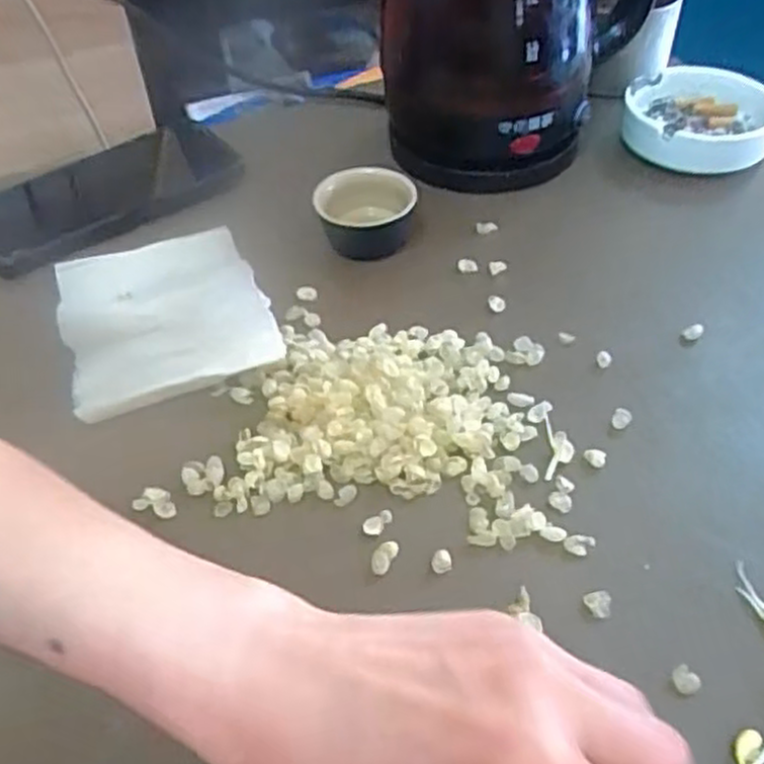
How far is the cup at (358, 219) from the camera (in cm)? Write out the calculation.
Edge pixels: (311, 203), (417, 203)
Physical size ≈ 6.3 cm
Apparent size = 417 − 311 = 106 px
Focal length ≈ 790 px
Distance = focal length × physical size ÷ apparent size = 790 × 6.3 ÷ 106 = 47.0 cm
